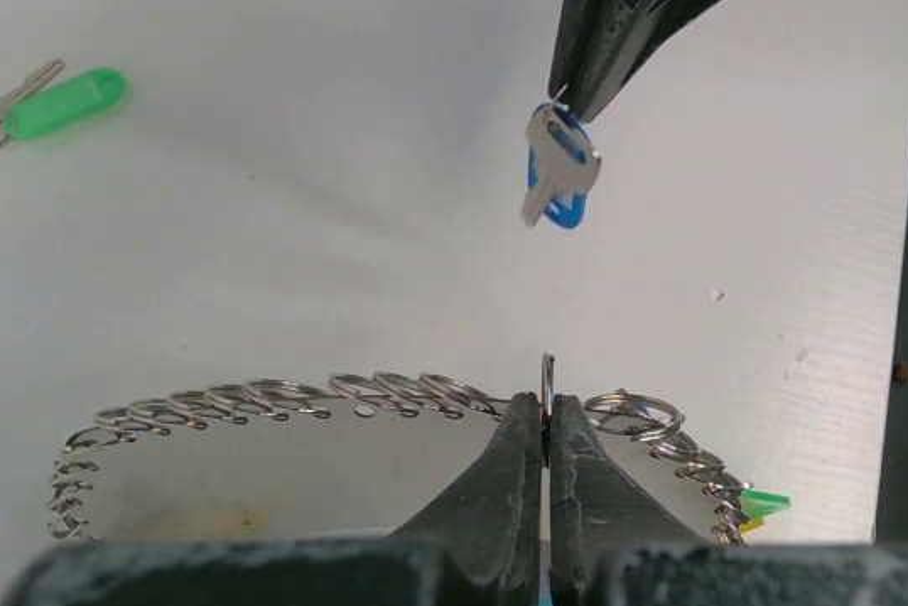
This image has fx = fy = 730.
* **distance, fingertips to the blue-headed key (cm):** 7.6
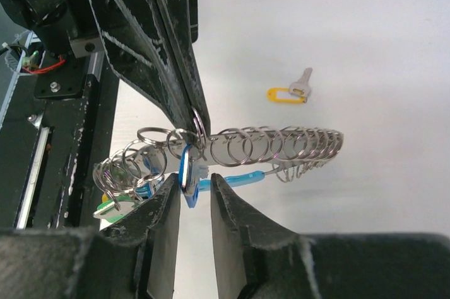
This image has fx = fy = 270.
* **distance, fingertips to the orange-yellow key at x=287, y=92 (cm):** 25.6
